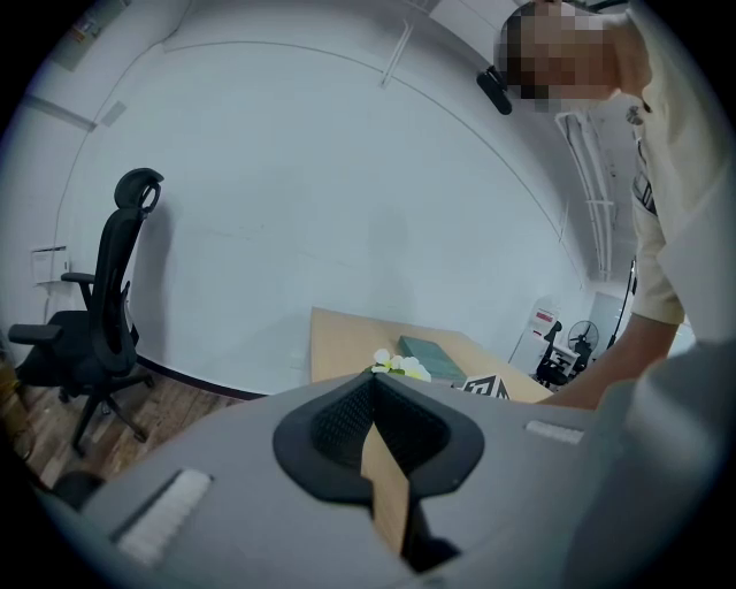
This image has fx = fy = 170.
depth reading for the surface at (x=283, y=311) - 0.778 m
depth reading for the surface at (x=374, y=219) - 0.794 m
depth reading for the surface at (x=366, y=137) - 0.670 m
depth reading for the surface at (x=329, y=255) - 0.780 m
